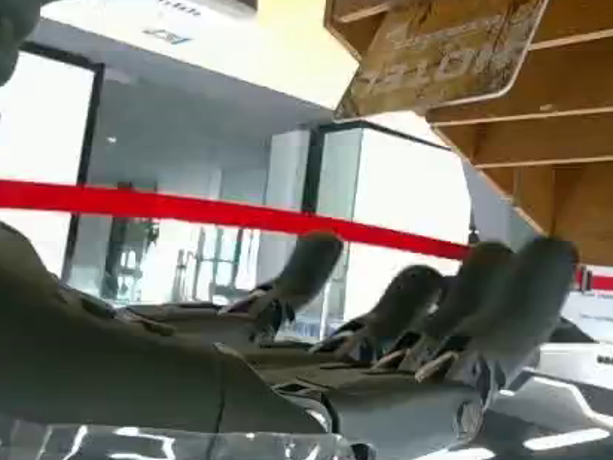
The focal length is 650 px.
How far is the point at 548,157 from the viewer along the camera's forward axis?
196mm

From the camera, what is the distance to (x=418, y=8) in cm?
15.6

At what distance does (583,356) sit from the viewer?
632.6 cm

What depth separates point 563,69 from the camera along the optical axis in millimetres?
171

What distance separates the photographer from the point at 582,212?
237 millimetres
